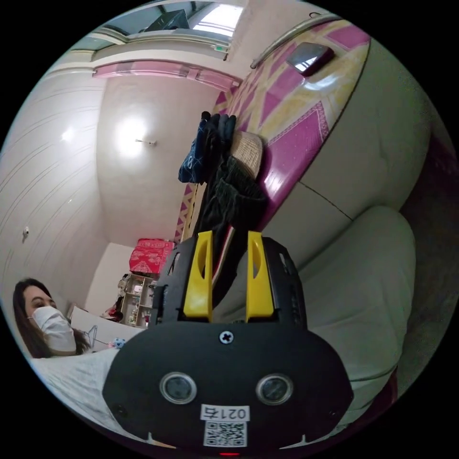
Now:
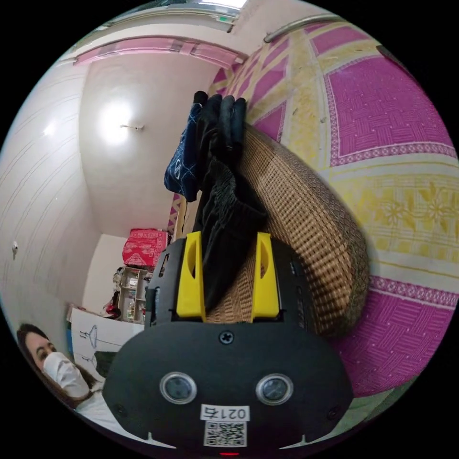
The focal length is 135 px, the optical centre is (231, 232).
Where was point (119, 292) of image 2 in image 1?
[123, 297]
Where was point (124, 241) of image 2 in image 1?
[131, 250]
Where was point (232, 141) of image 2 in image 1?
[224, 139]
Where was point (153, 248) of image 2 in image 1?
[160, 257]
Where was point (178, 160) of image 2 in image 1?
[190, 157]
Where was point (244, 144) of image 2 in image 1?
[232, 141]
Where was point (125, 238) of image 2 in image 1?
[132, 247]
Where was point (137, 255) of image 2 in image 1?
[143, 262]
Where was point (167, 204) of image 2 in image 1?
[174, 215]
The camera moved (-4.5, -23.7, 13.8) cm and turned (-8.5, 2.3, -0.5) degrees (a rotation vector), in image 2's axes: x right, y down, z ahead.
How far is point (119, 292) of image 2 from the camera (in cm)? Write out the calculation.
Same point in image 1: (123, 297)
Lens distortion: too large to triangulate
Depth ≈ 231.1 cm
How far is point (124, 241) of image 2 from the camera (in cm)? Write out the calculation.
Same point in image 1: (131, 250)
Lens distortion: too large to triangulate
Depth ≈ 313.1 cm
